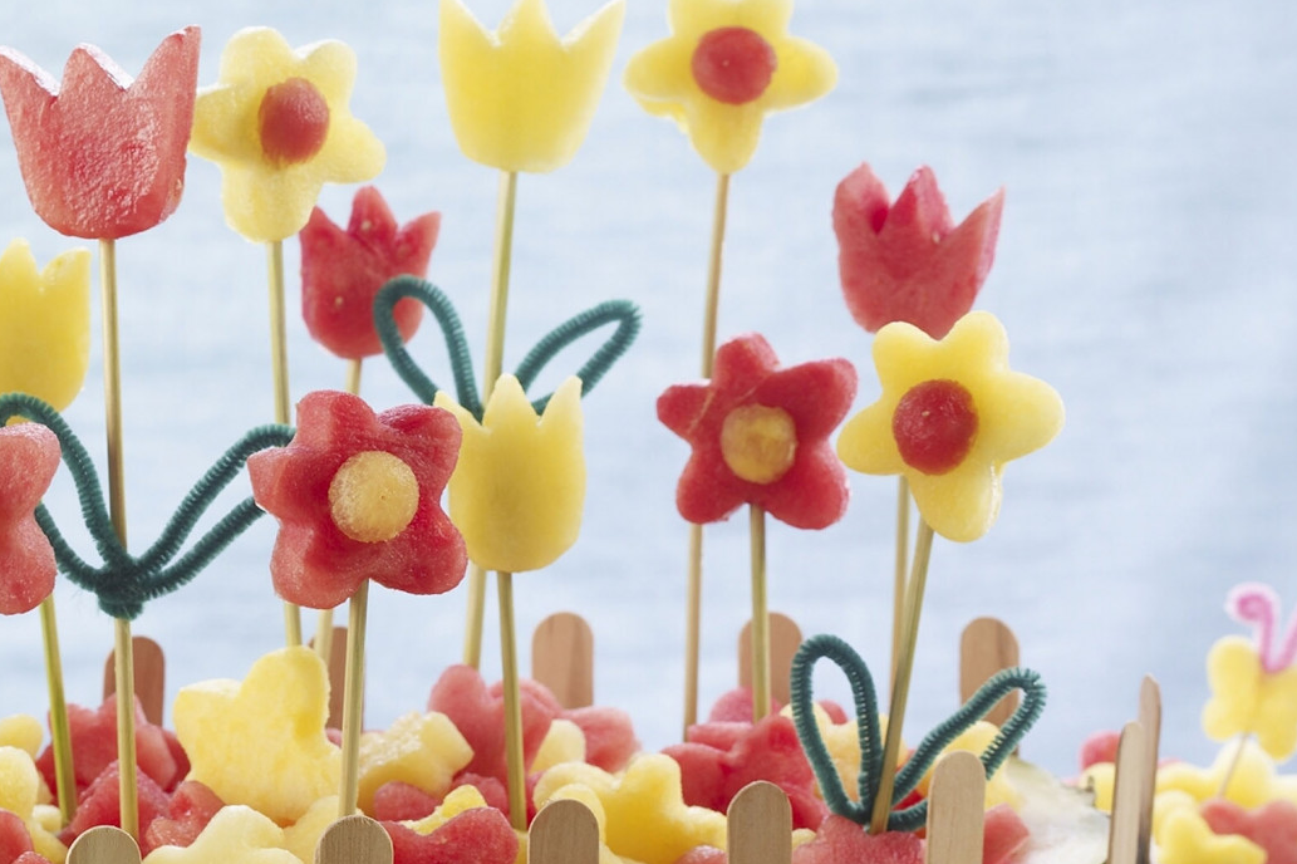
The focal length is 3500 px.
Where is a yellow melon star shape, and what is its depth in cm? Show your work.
Location: (948, 421)
Edge pixels: (938, 531), (966, 313)
Size in the image = sqrt((966 - 938)^2 + (531 - 313)^2) = 220 px
Real size: about 5.5 cm
Depth = focal length * real size / size in the image = 3500 * 5.5 / 220 = 87.5 cm
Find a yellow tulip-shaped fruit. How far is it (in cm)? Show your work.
Location: (524, 82)
Edge pixels: (451, 119), (622, 27)
Size in the image = sqrt((622 - 451)^2 + (119 - 27)^2) = 194 px
Real size: about 5.3 cm
Depth = focal length * real size / size in the image = 3500 * 5.3 / 194 = 95.6 cm
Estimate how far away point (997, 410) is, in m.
0.864
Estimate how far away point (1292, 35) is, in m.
1.506
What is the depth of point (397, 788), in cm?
92.6
